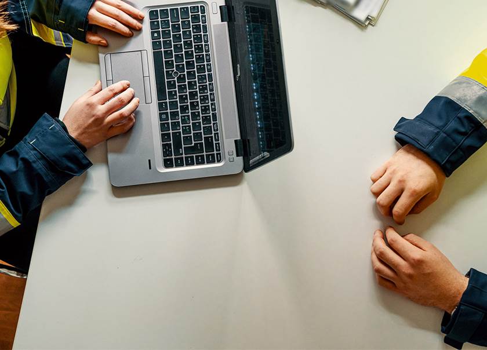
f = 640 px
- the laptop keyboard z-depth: 1122 mm.
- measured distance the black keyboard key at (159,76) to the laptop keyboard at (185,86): 48 mm.
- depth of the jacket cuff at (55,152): 1086 mm.
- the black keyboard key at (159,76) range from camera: 1123 mm.
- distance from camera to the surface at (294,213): 1108 mm.
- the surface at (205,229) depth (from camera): 1101 mm.
